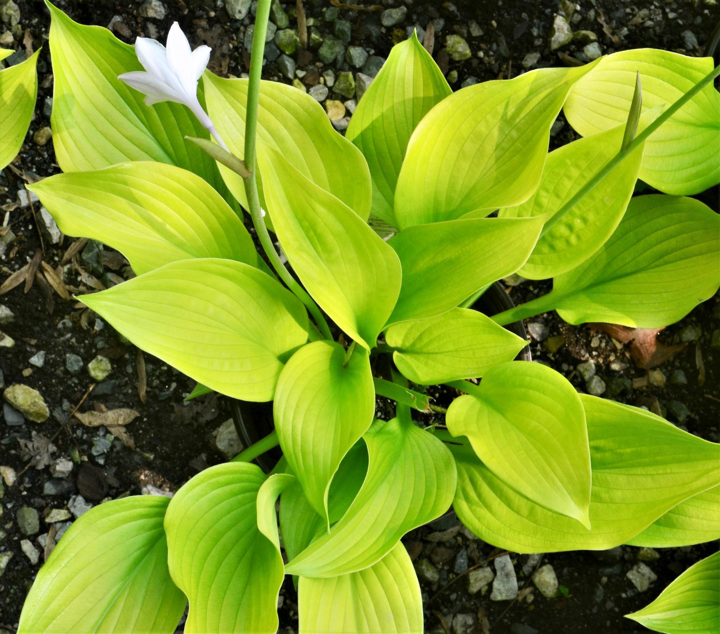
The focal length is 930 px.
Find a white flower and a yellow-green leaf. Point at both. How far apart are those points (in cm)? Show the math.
White flower: pixel (171, 74), depth ≈ 56.3 cm
Yellow-green leaf: pixel (146, 213), depth ≈ 67.0 cm
Difference across the image ≈ 8.3 cm
Depth difference = 67.0 − 56.3 = 10.7 cm
Total distance = √(difference across the image² + depth difference²) = √(8.3² + 10.7²) = 13.5 cm
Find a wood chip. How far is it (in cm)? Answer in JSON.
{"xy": [141, 377], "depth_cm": 84.1}
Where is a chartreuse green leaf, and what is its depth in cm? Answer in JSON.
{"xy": [210, 322], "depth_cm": 63.4}
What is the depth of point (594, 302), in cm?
75.0
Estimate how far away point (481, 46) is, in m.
0.914
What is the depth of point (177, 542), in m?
0.631
